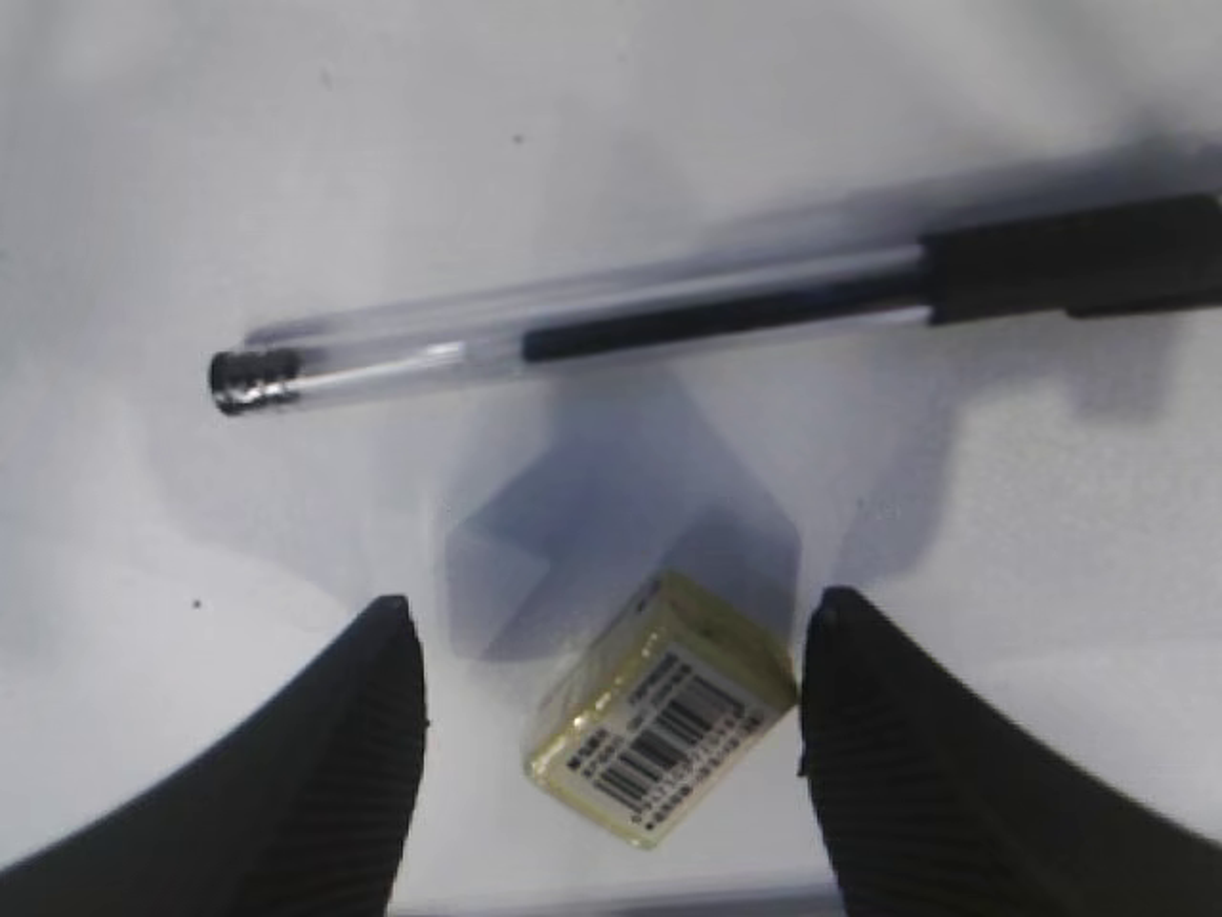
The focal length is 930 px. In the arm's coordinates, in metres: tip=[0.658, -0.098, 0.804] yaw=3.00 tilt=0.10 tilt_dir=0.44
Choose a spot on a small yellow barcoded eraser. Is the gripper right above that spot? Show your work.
Small yellow barcoded eraser: at (663, 734)
Where the gripper would land: (605, 618)
Error right in the picture ≈ 0.008 m
Error up in the picture ≈ -0.012 m
Picture right, in the arm's axes = (cos(yaw), sin(yaw)) = (cos(3.00), sin(3.00)) = (-0.990, 0.141)
Picture up, in the arm's axes = (-sin(yaw), cos(yaw)) = (-0.141, -0.990)
Move = error right × picture right + error up × picture up = 0.008 × (-0.990, 0.141) + (-0.012) × (-0.141, -0.990) = (-0.006, 0.013) m
Target = tip + move = (0.658, -0.098) + (-0.006, 0.013) = (0.652, -0.085) m
Distance to move = √((-0.006)² + 0.013²) = 0.014 m
Lined up (within 0.02 m)? 0.014 < 0.02, so yes
